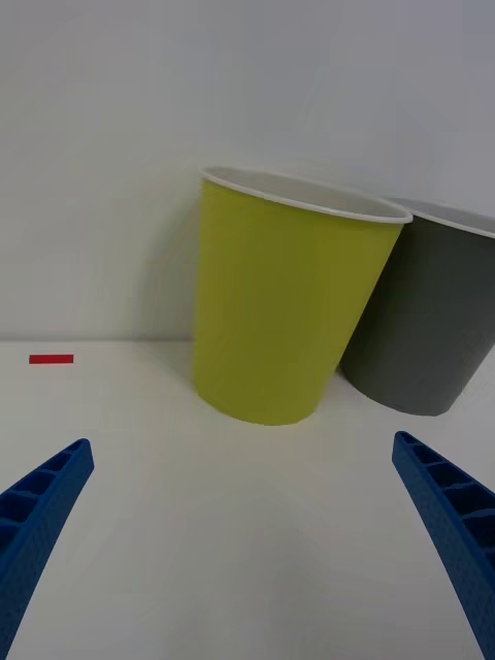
**The point at column 477, row 197 vs the point at column 292, row 545: how much deeper into the scene is the first?**
28.6 cm farther.

**in the picture how much farther away the point at column 372, row 255 is than the point at column 183, row 576**
About 7.6 cm.

**Distance of the point at column 413, row 602 from the lens?**
Roughly 28.0 cm.

**From the camera, how far is the point at column 58, row 242?**
That's 43.6 cm.

